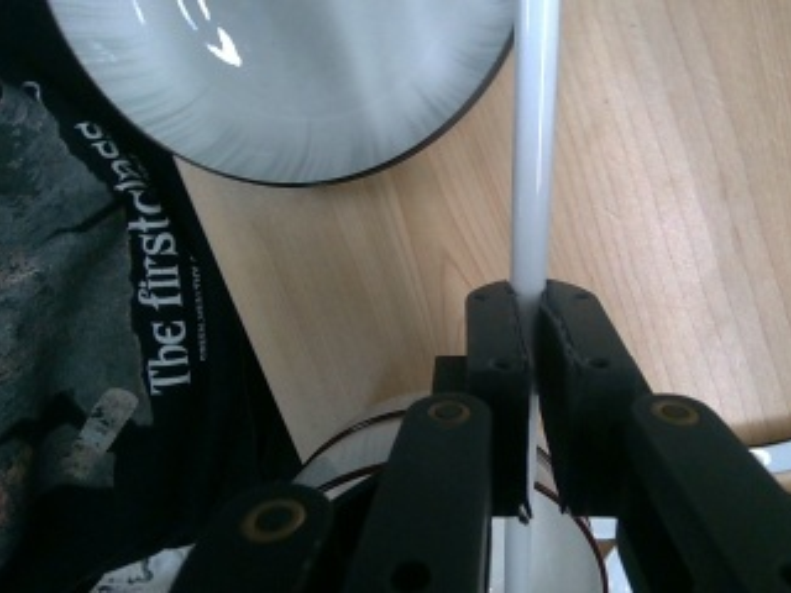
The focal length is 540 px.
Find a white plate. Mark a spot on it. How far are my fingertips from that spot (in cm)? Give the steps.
Where the fingertips would meet: at (520, 335), depth ~ 11.2 cm
White plate: at (295, 92), depth ~ 21.5 cm
Forward = object depth - fingertip depth = 21.5 - 11.2 = 10.3 cm
Right of the fingertips ~ -8.2 cm
Down from the fingertips ~ -9.0 cm
Distance = sqrt(forward**2 + right**2 + down**2) = sqrt(10.3**2 + (-8.2)**2 + (-9.0)**2) = 15.9 cm
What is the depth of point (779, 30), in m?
0.213
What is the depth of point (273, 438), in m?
0.304
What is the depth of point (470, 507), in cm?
5.5
